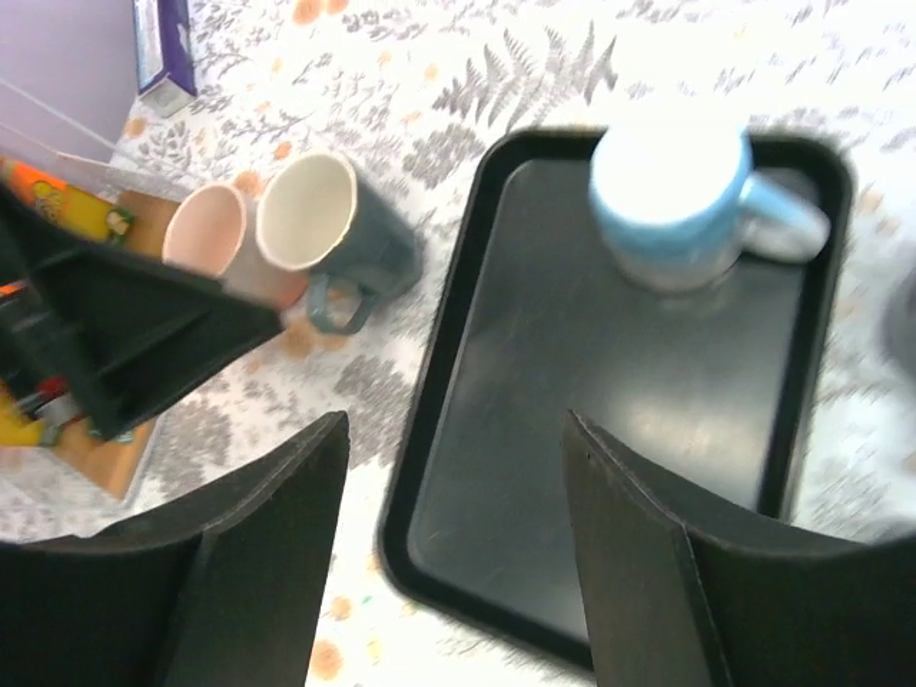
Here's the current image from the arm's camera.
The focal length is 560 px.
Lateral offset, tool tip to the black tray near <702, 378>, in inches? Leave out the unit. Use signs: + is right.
+5.9

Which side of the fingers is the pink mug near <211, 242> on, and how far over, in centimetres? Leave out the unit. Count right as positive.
-20.7

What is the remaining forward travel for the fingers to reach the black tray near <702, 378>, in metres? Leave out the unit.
0.128

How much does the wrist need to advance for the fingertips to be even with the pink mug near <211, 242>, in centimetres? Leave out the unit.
28.8

